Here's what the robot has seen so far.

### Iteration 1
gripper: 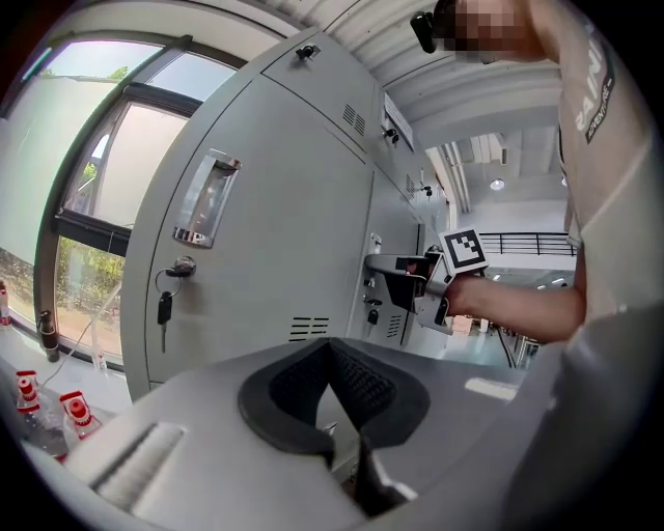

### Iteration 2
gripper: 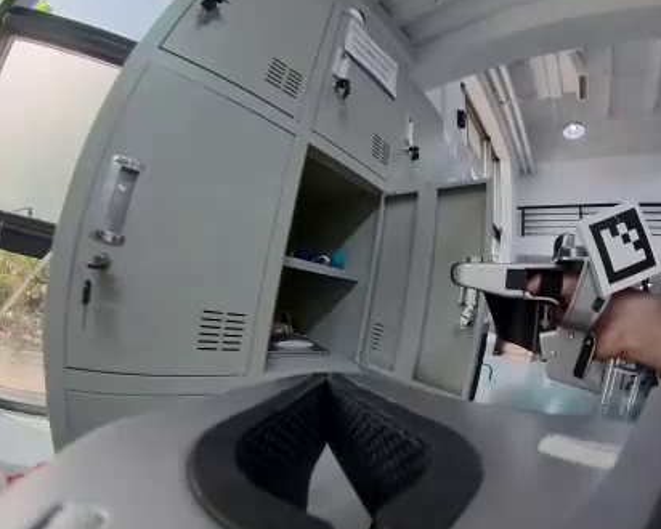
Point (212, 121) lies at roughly 0.301 m from the camera.
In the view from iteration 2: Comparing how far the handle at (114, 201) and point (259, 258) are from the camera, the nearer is the handle at (114, 201).
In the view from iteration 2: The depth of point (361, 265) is 0.614 m.
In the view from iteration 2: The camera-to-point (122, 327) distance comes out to 0.244 m.
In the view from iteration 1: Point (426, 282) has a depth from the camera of 0.230 m.
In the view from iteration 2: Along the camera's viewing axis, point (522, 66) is 3.005 m out.
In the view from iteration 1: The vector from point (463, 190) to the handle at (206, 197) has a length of 7.331 m.
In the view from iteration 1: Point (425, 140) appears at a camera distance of 1.240 m.
